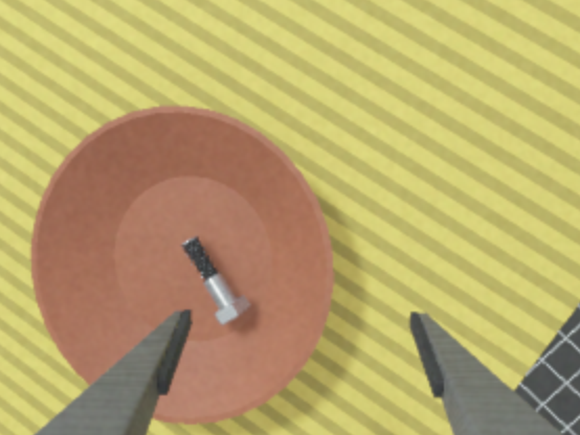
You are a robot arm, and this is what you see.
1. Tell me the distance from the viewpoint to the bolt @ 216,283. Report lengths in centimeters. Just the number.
26.4
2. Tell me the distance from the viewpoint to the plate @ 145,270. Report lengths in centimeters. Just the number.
28.4
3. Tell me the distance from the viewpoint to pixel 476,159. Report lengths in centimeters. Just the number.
25.1
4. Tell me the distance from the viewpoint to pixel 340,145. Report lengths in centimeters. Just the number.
26.3
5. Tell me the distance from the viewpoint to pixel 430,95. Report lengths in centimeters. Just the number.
25.2
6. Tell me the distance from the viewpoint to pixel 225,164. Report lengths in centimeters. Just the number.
26.5
